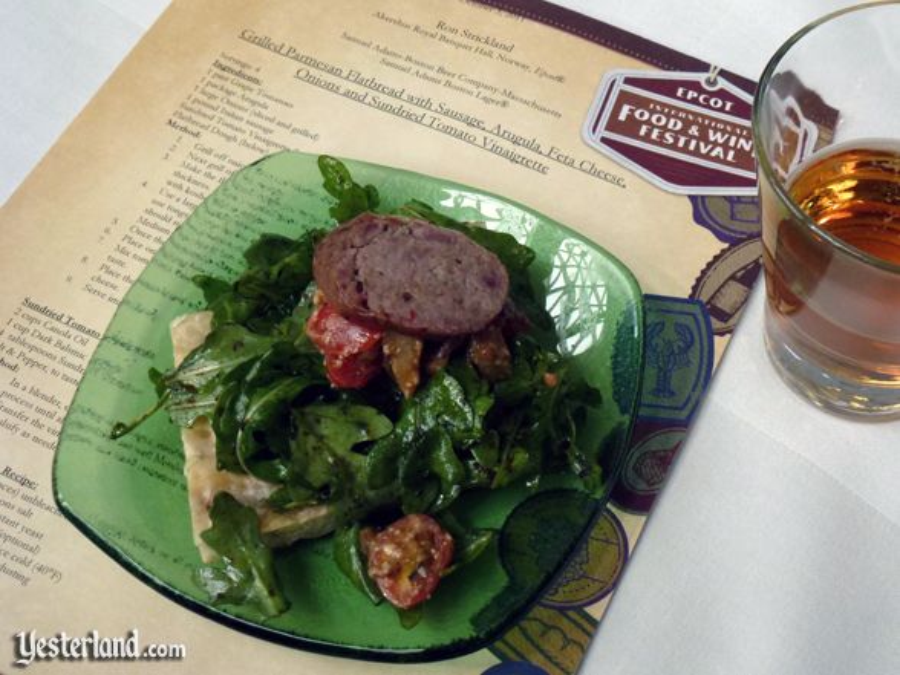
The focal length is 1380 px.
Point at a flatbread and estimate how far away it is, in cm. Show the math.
Location: (231, 481)
Edges: (170, 328), (271, 545)
Apparent size = sqrt((271 - 170)^2 + (545 - 328)^2) = 239 px
True size ≈ 7.1 cm
Distance from the camera = focal length * true size / apparent size = 1380 * 7.1 / 239 = 41.0 cm
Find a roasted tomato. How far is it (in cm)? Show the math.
Location: (407, 557)
Edges: (388, 600), (427, 516)
Apparent size = sqrt((427 - 388)^2 + (600 - 516)^2) = 93 px
True size ≈ 2.6 cm
Distance from the camera = focal length * true size / apparent size = 1380 * 2.6 / 93 = 38.6 cm
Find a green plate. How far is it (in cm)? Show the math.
Location: (306, 571)
Edges: (63, 438), (632, 406)
Apparent size = sqrt((632 - 63)^2 + (438 - 406)^2) = 570 px
True size ≈ 17.3 cm
Distance from the camera = focal length * true size / apparent size = 1380 * 17.3 / 570 = 41.9 cm
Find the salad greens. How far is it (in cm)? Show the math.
Location: (365, 423)
Edges: (112, 432), (599, 404)
Apparent size = sqrt((599 - 112)^2 + (432 - 404)^2) = 488 px
True size ≈ 14.3 cm
Distance from the camera = focal length * true size / apparent size = 1380 * 14.3 / 488 = 40.4 cm
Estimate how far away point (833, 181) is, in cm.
41.7
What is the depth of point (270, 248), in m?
0.444
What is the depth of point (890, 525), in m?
0.407
